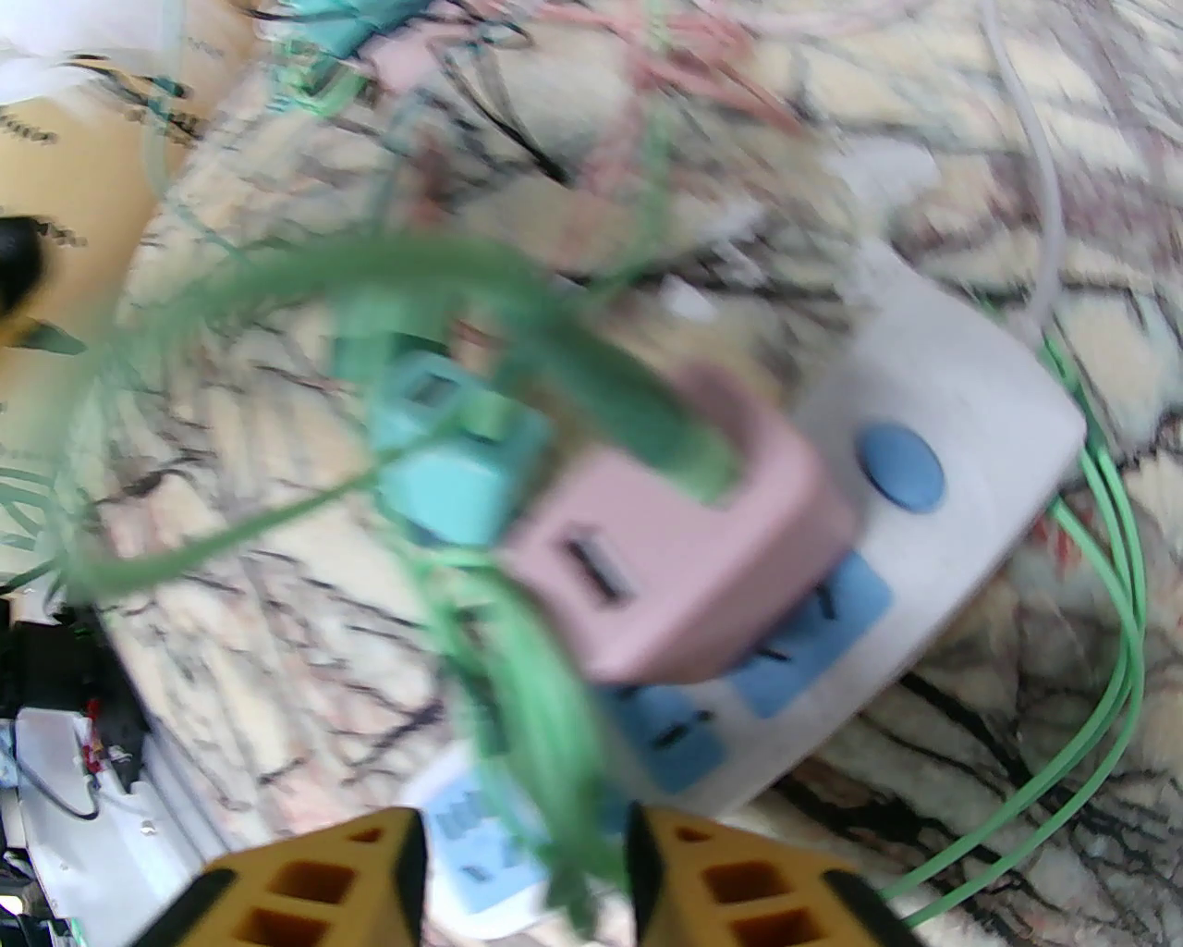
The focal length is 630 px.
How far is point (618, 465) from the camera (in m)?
0.08
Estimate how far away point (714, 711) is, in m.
0.11
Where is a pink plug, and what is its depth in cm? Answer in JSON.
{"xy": [675, 546], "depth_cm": 7.1}
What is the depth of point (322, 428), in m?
0.24
